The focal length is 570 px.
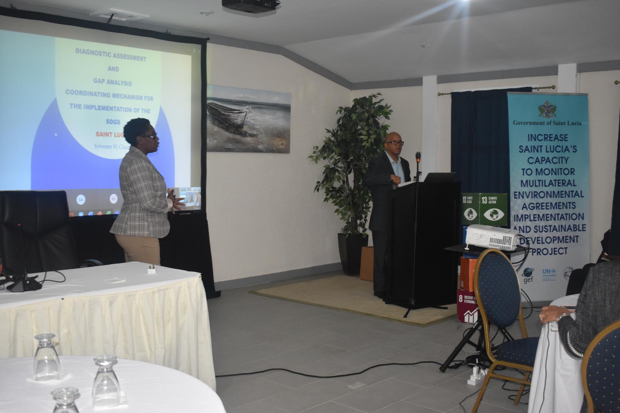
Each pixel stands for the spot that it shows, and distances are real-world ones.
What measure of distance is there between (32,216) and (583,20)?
4950mm

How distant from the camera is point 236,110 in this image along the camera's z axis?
639 centimetres

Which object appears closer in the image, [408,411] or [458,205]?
[408,411]

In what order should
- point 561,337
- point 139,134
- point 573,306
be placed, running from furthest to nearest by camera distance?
point 139,134
point 573,306
point 561,337

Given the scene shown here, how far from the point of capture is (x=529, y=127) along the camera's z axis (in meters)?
5.72

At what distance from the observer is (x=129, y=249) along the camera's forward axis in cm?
385

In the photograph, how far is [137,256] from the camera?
12.7 ft

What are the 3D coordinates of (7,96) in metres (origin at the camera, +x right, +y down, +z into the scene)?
(-2.46, -0.90, 4.62)

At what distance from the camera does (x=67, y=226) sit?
3.92 metres

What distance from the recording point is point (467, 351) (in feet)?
14.2

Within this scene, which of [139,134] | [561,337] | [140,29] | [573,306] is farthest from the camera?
[140,29]

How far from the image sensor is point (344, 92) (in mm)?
7910

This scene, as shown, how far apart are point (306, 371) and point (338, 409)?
26.5 inches

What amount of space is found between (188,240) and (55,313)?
326 centimetres

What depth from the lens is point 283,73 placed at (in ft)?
22.8

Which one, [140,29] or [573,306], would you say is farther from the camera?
[140,29]

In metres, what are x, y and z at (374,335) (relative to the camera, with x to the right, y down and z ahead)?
(0.54, 1.08, 4.72)

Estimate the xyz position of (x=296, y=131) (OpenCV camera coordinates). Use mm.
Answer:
(-174, -945, 7172)

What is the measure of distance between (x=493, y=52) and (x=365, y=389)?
4252 millimetres

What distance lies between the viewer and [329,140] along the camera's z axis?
7363 millimetres

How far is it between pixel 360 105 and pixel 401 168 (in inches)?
64.4

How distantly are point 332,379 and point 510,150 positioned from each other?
3220 mm
